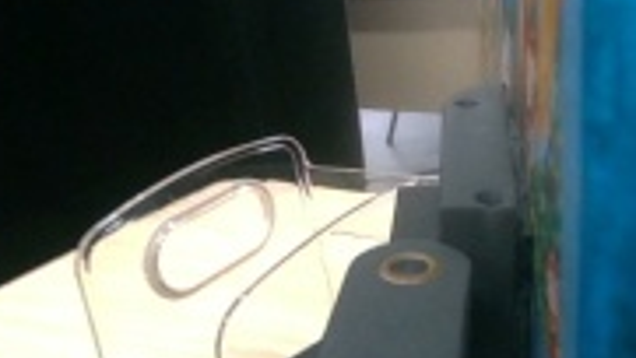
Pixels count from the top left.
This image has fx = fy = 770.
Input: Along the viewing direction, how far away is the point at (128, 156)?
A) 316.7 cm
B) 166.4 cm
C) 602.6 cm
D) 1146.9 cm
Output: B)
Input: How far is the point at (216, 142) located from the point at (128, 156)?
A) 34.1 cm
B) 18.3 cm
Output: B)
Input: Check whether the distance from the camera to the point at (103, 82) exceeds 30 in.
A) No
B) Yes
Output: B)
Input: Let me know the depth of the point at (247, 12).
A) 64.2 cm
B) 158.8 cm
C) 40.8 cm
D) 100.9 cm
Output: B)
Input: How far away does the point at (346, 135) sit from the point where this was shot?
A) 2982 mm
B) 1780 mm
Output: B)
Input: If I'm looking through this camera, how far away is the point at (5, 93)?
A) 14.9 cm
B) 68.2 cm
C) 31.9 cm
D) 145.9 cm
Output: D)
